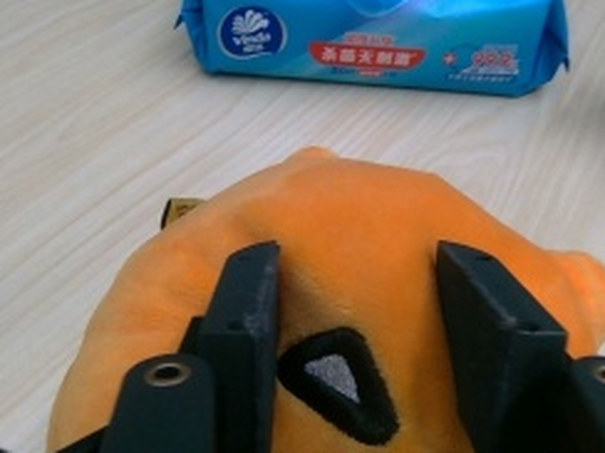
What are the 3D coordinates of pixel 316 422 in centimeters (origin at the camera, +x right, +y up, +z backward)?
(0.2, -3.3, -8.9)

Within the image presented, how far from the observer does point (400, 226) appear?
10.8 centimetres

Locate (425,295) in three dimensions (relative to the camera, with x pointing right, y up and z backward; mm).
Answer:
(23, -13, -99)

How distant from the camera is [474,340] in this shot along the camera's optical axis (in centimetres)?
8.3

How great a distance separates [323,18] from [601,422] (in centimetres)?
25.4

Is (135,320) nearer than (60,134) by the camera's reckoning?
Yes

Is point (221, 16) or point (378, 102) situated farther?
point (378, 102)

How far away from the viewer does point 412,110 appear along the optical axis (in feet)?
0.986

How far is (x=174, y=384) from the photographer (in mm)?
65

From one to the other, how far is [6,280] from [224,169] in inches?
4.26

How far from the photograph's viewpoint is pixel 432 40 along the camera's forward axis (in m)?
0.280

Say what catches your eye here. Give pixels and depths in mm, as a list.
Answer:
- orange plush toy [368, 221]: 107 mm

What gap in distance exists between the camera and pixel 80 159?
0.270 metres

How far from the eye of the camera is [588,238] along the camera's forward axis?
244 mm

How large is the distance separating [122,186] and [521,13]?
8.45 inches

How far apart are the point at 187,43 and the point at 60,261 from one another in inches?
6.71

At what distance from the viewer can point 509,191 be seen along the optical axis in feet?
0.860

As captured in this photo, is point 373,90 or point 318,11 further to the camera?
point 373,90
